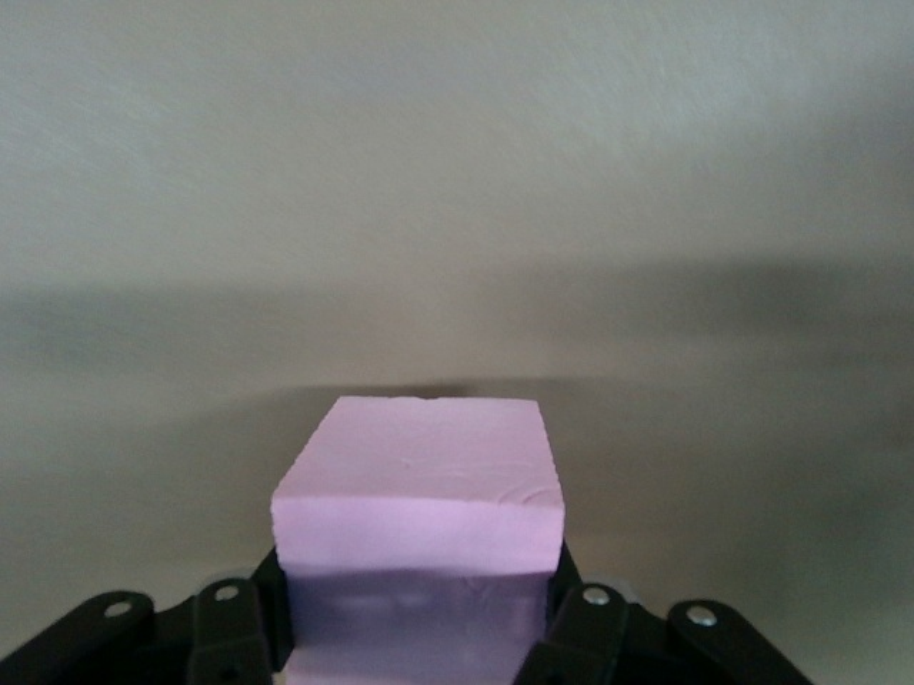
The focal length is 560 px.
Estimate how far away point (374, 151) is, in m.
0.192
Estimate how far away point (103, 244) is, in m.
0.193
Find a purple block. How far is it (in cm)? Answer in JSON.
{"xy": [420, 510], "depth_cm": 11.6}
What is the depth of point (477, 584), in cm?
12.0
